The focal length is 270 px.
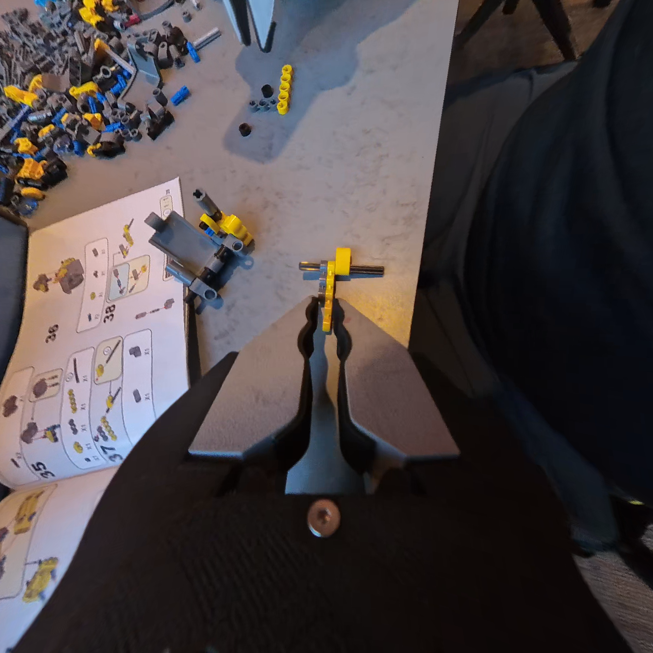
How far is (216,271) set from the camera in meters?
0.162

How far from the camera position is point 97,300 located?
18.1 centimetres

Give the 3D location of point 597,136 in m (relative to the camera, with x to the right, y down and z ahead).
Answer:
(0.136, -0.095, 0.138)

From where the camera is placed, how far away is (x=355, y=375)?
0.086 metres

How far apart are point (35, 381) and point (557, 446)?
0.351 m

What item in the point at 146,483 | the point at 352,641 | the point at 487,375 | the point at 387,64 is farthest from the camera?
the point at 487,375

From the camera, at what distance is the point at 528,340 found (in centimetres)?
19.3

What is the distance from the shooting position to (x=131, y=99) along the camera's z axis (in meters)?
0.219

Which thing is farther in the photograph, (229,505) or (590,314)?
(590,314)

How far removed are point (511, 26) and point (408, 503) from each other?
1547 millimetres

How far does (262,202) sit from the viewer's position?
0.180 meters

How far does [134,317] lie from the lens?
167mm

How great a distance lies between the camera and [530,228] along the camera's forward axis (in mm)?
175

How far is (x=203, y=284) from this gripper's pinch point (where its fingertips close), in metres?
0.072

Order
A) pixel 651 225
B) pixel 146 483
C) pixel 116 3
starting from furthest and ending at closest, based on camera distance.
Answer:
pixel 116 3 → pixel 651 225 → pixel 146 483

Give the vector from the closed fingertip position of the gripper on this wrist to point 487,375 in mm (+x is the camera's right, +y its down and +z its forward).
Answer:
(132, 55, 72)

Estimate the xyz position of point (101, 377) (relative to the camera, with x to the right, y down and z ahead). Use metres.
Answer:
(-0.128, 0.029, 0.156)

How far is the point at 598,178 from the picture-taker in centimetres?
13.9

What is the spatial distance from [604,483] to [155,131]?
418 millimetres

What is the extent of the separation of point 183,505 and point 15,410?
0.185 m

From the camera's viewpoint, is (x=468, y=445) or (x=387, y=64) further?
(x=387, y=64)

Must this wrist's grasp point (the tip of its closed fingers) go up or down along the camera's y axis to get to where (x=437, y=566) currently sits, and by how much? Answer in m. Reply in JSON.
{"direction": "down", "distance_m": 0.054}

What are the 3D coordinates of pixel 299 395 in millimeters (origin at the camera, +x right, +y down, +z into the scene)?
(-8, 20, 79)

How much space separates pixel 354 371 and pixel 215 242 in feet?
0.447

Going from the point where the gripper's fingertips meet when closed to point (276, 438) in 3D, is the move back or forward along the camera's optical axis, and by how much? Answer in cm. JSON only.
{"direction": "back", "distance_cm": 8.5}

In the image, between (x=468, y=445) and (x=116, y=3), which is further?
(x=116, y=3)

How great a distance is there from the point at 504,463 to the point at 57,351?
0.772 feet
